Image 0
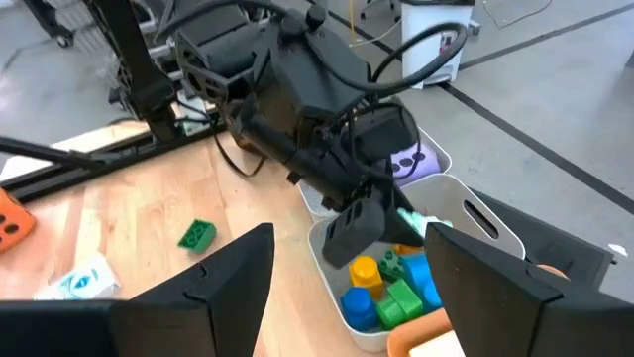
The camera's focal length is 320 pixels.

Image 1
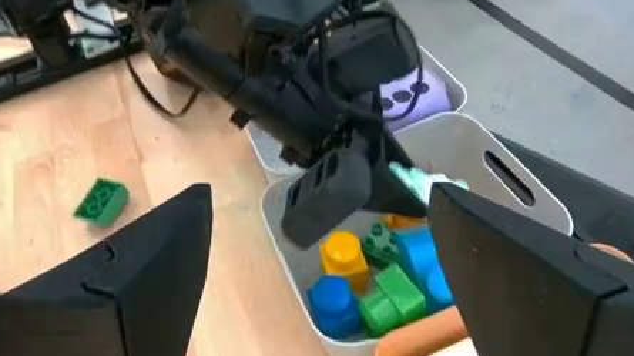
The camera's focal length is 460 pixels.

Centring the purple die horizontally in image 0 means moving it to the left.
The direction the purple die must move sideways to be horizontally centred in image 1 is left.
